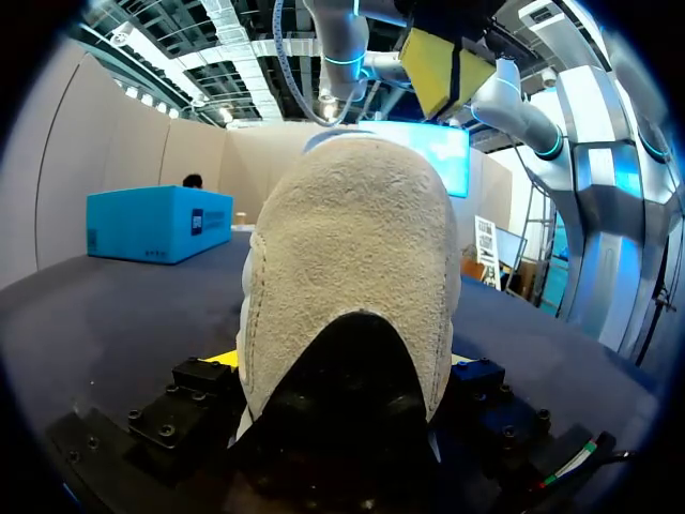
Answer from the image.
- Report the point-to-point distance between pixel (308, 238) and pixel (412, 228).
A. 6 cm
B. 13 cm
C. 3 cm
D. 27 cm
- C
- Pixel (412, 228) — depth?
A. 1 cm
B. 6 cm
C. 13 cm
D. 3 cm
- B
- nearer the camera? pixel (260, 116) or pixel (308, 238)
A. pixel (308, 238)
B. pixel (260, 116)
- A
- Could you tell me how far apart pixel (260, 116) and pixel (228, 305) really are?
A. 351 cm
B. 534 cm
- B
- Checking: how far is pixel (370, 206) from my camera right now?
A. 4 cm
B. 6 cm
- B
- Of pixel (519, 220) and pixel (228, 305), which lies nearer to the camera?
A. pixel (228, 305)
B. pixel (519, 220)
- A
